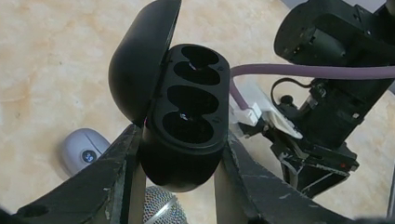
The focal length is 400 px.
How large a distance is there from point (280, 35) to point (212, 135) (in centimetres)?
30.1

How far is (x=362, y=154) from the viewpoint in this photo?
0.638 metres

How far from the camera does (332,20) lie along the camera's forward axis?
34.4cm

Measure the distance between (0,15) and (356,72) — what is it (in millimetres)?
391

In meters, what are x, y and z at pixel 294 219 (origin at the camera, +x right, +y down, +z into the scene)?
(0.017, 0.018, 0.072)

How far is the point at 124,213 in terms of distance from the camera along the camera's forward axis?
3.37 inches

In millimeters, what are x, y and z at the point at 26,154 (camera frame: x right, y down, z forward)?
(-166, 40, 383)

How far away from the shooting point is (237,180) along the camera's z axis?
0.312 feet

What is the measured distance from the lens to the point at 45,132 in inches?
15.91

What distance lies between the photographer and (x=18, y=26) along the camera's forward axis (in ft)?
1.499

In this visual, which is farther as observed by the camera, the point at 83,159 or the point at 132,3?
the point at 132,3

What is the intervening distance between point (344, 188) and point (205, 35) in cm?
29.8

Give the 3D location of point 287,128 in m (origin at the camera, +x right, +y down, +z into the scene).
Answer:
(0.090, 0.016, 0.410)

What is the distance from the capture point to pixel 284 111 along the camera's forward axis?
44.2cm

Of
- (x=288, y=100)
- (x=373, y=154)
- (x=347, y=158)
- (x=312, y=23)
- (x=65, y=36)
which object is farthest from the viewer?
(x=373, y=154)

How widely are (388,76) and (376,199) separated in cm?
30.3

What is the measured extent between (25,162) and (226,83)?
1.001 feet

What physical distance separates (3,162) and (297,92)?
448mm

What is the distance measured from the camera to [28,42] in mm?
451

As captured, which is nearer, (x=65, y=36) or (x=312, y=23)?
(x=312, y=23)

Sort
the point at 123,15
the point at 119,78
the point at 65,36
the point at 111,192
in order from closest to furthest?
1. the point at 111,192
2. the point at 119,78
3. the point at 65,36
4. the point at 123,15

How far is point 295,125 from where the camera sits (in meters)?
0.426

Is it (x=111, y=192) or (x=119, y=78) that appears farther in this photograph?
(x=119, y=78)
